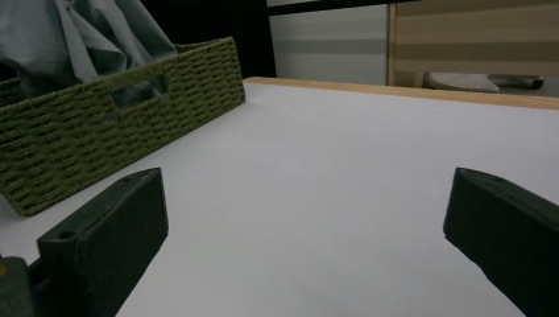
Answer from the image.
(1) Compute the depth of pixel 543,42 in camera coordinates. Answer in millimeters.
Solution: 1067 millimeters
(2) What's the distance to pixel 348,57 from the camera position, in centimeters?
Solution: 158.9 centimeters
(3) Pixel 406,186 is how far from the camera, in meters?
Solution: 0.273 meters
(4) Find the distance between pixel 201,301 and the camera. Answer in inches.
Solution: 8.0 inches
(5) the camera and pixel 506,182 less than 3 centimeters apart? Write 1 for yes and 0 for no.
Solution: 0
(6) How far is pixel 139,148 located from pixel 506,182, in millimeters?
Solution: 428 millimeters
